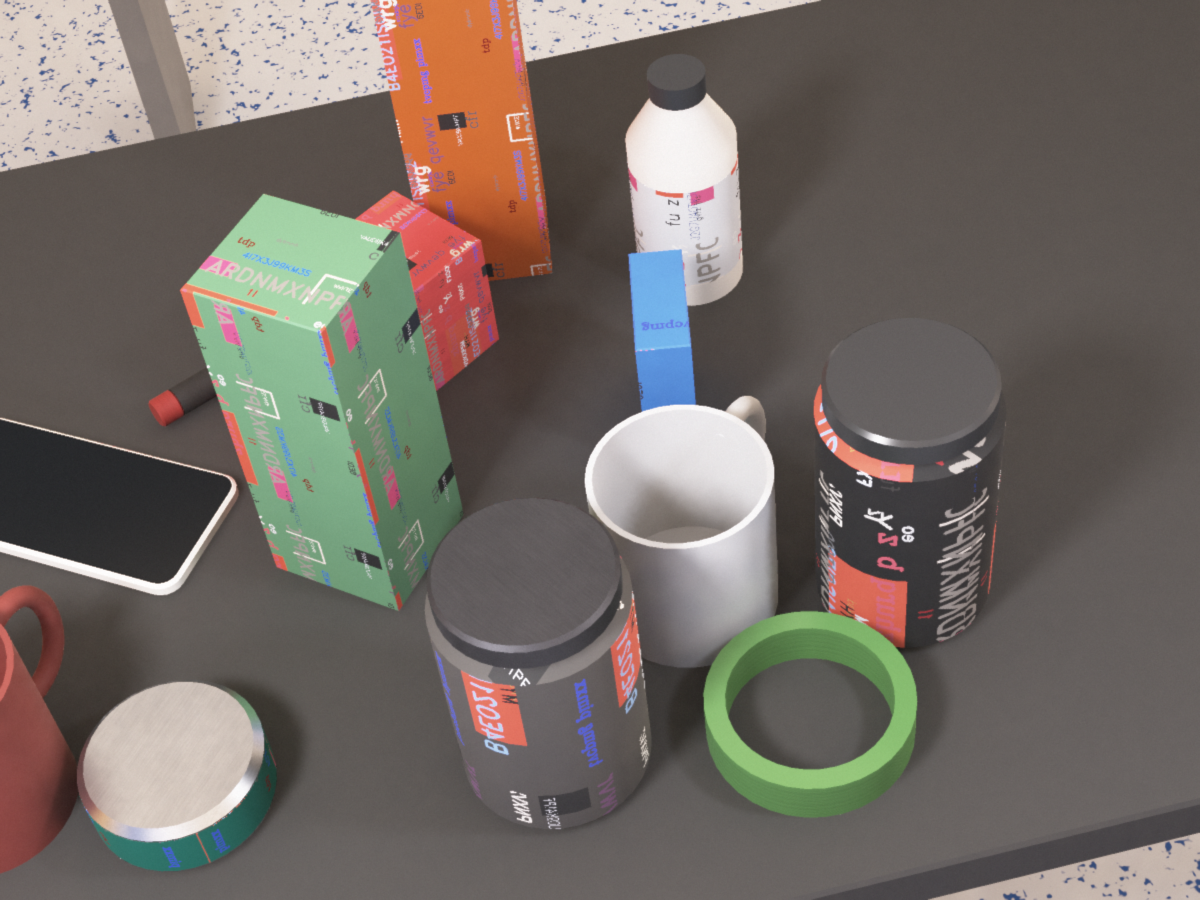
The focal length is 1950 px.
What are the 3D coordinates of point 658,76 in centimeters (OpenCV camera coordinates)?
(3.0, -19.1, 99.5)

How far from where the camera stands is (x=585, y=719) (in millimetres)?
807

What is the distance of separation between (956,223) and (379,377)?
39.3 centimetres

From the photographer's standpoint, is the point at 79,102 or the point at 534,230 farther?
the point at 79,102

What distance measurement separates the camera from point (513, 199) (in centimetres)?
106.3

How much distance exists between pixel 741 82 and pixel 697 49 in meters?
0.04

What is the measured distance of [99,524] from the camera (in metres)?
1.00

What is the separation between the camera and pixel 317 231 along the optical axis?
0.85 meters

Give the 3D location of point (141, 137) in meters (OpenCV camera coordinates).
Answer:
(-0.588, -0.401, 2.500)

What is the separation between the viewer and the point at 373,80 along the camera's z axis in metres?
2.54

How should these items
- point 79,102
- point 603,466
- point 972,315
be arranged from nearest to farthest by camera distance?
point 603,466, point 972,315, point 79,102

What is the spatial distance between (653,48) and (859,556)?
1.579ft

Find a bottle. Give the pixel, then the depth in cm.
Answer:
(686, 178), 101.1 cm

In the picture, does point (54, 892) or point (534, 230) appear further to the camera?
point (534, 230)

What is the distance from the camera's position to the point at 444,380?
1055mm

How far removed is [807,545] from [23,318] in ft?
1.57

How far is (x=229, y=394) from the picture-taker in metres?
0.88

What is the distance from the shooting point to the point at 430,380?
0.92 metres
